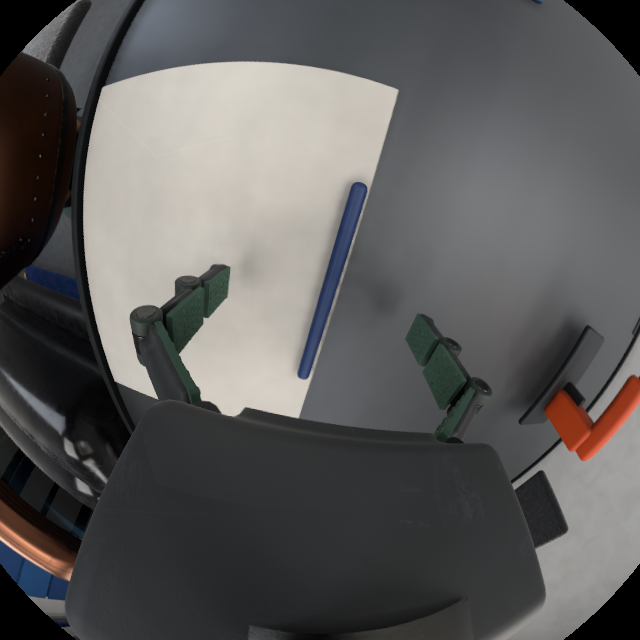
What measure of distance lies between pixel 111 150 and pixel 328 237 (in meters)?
0.22

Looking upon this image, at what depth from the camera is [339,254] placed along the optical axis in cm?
16.8

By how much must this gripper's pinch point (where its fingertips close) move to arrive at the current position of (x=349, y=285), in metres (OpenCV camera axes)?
(0.021, -0.017, 0.024)

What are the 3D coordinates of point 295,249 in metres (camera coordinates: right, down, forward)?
(-0.018, -0.053, 0.177)

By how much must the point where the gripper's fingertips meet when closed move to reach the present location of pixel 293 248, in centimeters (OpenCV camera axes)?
(-2.3, -4.3, 0.6)

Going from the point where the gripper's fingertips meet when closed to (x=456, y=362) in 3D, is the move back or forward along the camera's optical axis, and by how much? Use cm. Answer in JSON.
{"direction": "back", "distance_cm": 4.8}

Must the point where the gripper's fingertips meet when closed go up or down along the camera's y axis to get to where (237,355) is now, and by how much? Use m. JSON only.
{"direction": "down", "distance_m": 0.046}

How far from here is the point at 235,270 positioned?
0.18 meters

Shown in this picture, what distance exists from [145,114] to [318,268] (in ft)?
0.69

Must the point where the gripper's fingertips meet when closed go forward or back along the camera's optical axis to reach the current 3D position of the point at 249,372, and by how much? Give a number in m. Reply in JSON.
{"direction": "forward", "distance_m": 0.067}

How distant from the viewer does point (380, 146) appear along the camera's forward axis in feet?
0.45

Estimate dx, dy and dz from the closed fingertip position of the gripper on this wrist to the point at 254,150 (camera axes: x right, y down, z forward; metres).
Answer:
(-0.050, -0.110, -0.031)

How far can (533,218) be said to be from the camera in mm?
152

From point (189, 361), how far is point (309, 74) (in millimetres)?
285

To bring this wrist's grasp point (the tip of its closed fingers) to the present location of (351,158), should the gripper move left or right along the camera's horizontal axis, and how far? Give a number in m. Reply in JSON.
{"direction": "right", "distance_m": 0.019}

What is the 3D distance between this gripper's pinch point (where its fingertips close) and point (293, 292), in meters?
0.04

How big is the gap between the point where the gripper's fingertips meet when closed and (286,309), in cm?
4.4

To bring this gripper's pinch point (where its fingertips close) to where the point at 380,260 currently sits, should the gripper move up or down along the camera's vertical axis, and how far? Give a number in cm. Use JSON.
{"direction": "up", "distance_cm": 3.6}

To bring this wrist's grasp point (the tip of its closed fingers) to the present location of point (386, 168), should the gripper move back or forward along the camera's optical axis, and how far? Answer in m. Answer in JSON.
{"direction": "back", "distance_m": 0.023}

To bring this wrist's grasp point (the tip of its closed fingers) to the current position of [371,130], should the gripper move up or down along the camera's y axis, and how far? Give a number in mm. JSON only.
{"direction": "up", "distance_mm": 122}
